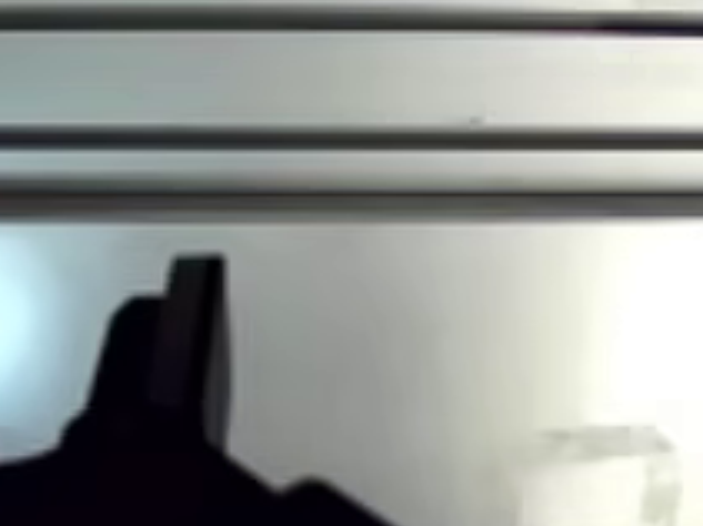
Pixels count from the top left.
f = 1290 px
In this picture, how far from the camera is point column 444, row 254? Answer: 52.5 cm
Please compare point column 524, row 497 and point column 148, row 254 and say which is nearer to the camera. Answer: point column 148, row 254
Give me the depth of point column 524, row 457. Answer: 58.6 cm
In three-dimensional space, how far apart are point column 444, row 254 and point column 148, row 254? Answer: 12.0 cm
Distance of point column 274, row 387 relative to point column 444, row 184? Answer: 11.6 cm
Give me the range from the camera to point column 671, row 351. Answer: 56.3 cm
